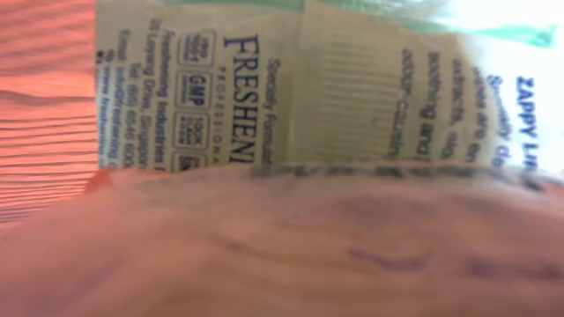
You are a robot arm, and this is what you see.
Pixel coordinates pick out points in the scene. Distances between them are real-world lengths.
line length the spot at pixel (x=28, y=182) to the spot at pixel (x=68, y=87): 0.061 m
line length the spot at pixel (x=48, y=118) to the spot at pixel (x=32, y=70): 0.025 m
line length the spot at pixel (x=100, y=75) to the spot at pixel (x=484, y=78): 0.189 m
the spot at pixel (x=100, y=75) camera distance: 0.137 m
